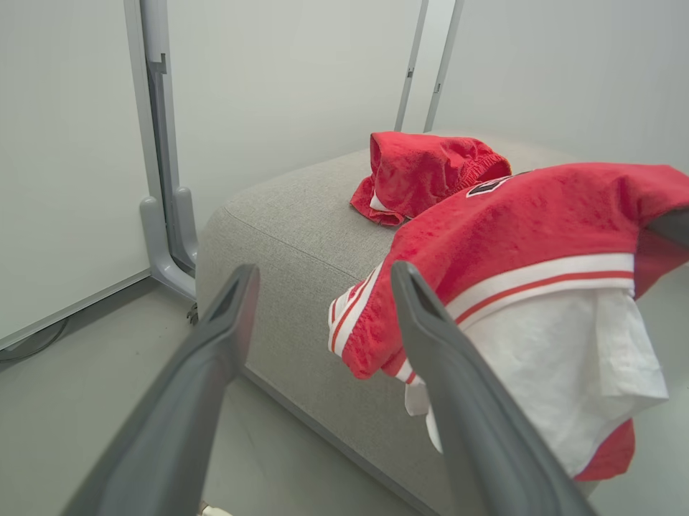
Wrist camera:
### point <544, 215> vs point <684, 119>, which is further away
point <684, 119>

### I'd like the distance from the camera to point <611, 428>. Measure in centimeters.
16.4 centimetres

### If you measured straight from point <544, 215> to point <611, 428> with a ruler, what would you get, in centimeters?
10.6 centimetres

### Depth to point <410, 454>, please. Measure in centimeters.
38.4 centimetres

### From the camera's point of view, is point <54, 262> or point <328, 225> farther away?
point <54, 262>

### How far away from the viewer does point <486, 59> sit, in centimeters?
124.0 centimetres

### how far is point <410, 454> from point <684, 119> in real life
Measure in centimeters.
126.4 centimetres

